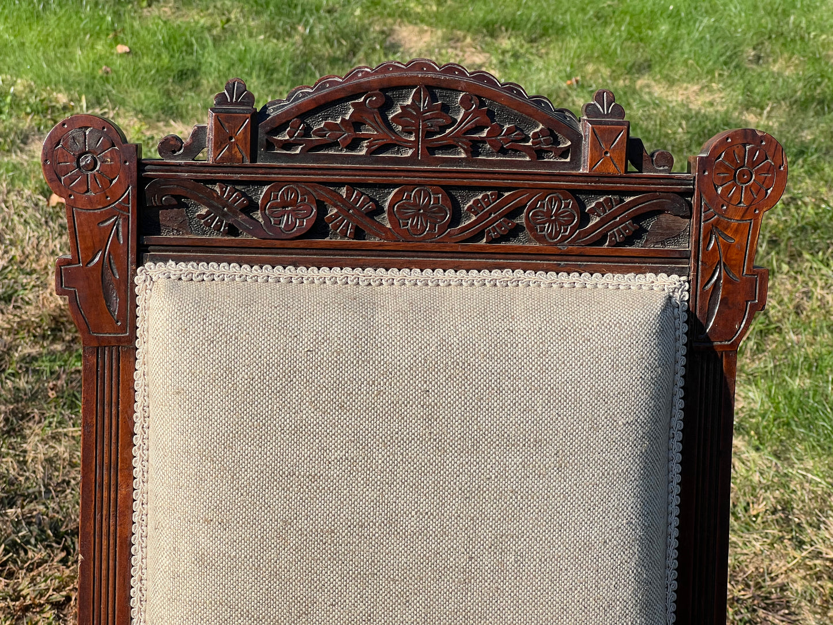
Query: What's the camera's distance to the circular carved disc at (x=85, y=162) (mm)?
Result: I'd estimate 770 mm.
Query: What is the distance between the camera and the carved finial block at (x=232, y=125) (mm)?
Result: Depth: 779 mm.
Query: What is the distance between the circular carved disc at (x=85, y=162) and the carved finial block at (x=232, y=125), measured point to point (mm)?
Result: About 96 mm.
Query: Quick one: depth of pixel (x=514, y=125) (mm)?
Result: 791 mm or so.
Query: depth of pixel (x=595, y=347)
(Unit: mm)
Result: The camera is 735 mm from pixel (x=595, y=347).
